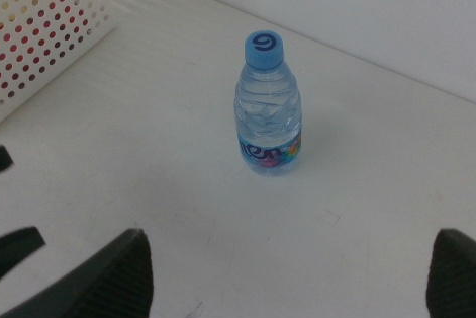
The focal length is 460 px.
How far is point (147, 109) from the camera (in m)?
0.54
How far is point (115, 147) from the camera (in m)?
0.51
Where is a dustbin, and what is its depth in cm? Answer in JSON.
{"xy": [24, 30], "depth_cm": 49.3}
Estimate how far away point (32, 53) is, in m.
0.52
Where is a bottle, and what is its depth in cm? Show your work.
Pixel: (268, 106)
Edge pixels: (234, 101), (301, 101)
Span in pixels = 301 - 234 = 67 px
Physical span ≈ 6.0 cm
Distance from the camera = focal length × physical span / span in pixels = 460 × 6.0 / 67 = 41.2 cm
